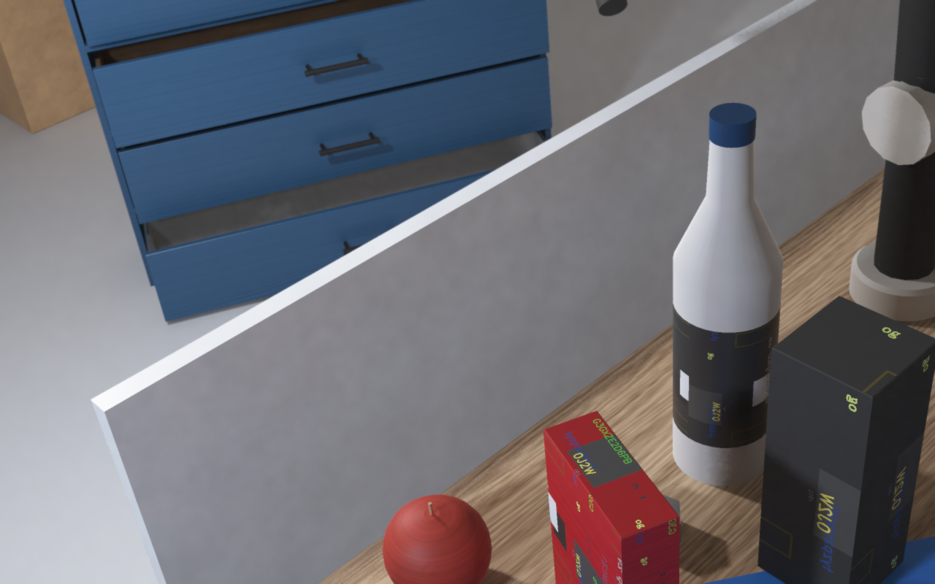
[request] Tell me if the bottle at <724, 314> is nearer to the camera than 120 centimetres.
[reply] Yes.
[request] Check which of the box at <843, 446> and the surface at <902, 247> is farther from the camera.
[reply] The surface at <902, 247> is more distant.
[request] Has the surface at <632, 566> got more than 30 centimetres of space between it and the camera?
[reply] Yes.
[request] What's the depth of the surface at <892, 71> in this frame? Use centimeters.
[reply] Around 155.6 centimetres.
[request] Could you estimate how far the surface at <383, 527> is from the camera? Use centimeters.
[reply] Maybe 119.1 centimetres.
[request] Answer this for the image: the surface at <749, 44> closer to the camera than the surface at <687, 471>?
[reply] No.
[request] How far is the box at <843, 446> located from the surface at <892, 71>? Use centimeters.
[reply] Approximately 94.3 centimetres.
